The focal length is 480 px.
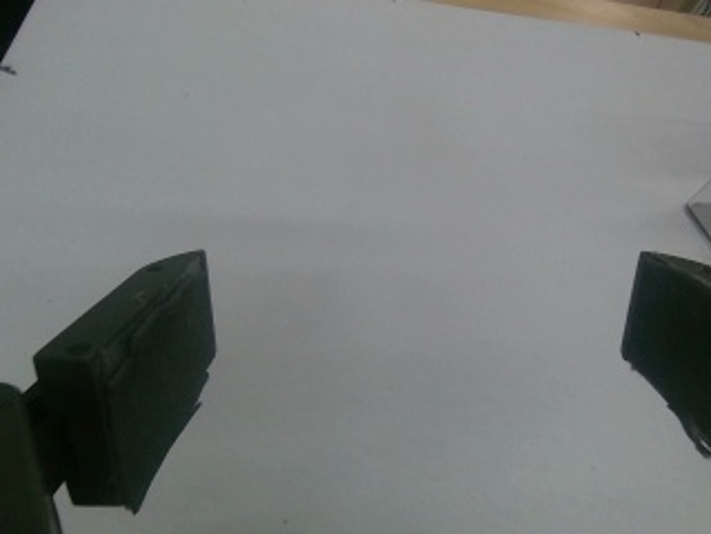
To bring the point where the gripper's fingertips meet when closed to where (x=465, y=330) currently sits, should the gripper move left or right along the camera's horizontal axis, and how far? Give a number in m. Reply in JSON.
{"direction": "right", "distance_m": 0.029}

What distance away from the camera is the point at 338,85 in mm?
259

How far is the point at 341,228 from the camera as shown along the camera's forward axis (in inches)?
7.96

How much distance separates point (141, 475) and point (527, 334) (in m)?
0.153

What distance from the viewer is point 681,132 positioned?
300 millimetres

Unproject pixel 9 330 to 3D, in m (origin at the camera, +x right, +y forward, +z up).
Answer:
(-0.109, 0.154, -0.020)

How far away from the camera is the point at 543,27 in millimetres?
348

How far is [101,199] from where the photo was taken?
0.189m

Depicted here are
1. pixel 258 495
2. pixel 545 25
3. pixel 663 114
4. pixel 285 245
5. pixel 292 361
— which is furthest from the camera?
pixel 545 25

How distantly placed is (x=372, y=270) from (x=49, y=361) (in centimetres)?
13.8

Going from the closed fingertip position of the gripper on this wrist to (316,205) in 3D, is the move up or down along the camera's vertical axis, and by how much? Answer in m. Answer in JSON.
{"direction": "up", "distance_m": 0.034}

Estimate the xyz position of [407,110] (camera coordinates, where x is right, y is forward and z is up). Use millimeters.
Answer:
(28, 257, 84)

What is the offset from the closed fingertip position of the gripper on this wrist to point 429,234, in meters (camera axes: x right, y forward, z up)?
(0.020, 0.096, 0.021)

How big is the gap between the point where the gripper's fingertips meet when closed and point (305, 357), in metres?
0.065

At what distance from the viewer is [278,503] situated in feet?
0.453

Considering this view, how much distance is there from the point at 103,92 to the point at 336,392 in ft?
0.578

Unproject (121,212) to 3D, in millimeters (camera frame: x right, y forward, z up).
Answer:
(-90, 187, 21)

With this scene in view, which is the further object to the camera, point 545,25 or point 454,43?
point 545,25

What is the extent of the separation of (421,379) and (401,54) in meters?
0.207

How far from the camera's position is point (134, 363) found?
6.9 centimetres

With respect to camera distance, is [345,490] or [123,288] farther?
[345,490]

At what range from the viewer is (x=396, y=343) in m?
0.175

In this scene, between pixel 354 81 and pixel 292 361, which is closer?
pixel 292 361

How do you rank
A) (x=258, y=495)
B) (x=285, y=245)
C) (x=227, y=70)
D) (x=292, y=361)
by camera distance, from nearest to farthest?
(x=258, y=495)
(x=292, y=361)
(x=285, y=245)
(x=227, y=70)

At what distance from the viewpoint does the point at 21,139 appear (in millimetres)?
200

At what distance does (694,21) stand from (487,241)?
0.444 meters

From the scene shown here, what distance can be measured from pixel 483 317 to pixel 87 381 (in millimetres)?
152
